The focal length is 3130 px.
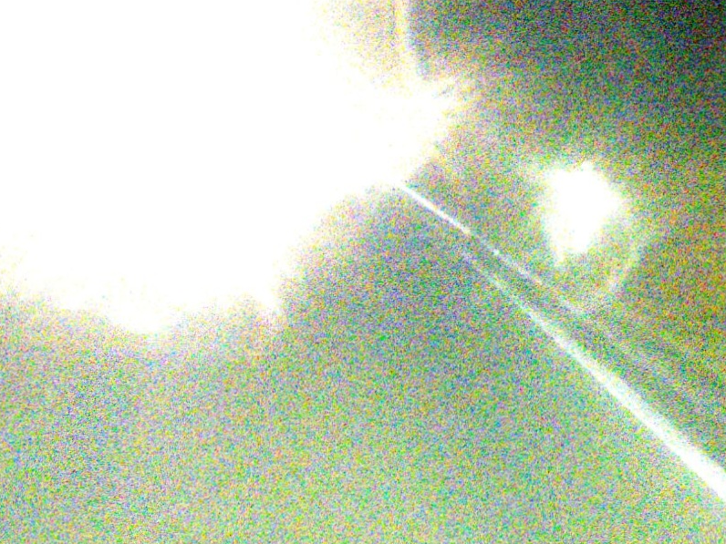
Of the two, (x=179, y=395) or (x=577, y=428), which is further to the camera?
(x=179, y=395)

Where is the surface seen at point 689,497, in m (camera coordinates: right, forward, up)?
(1.32, 12.67, -0.90)

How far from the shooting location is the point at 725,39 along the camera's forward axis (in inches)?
1968

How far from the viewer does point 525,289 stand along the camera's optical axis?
90.0ft

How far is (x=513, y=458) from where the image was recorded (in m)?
14.0

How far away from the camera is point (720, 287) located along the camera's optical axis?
2437cm

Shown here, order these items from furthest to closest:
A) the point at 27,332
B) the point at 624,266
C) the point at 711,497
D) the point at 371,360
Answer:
the point at 624,266
the point at 27,332
the point at 371,360
the point at 711,497

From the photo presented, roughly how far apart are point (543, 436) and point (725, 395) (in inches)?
78.4

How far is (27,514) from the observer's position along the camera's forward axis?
38.8 ft

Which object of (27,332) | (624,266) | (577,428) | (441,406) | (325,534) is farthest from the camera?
(624,266)

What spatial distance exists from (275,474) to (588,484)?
1.49m

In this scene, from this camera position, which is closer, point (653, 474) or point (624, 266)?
point (653, 474)

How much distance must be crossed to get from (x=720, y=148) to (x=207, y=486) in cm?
2419

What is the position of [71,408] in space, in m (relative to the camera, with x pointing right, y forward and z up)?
(-1.47, 15.83, -0.69)

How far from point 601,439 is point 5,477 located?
307 cm

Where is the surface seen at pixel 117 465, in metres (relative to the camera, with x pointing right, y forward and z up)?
(-1.06, 13.51, -0.83)

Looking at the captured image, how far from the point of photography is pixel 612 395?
55.4 ft

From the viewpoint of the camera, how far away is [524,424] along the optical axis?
15.7 m

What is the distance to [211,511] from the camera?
12119 millimetres

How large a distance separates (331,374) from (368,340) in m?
2.59

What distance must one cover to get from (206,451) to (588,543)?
10.5 ft

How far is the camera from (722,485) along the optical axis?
13.0m
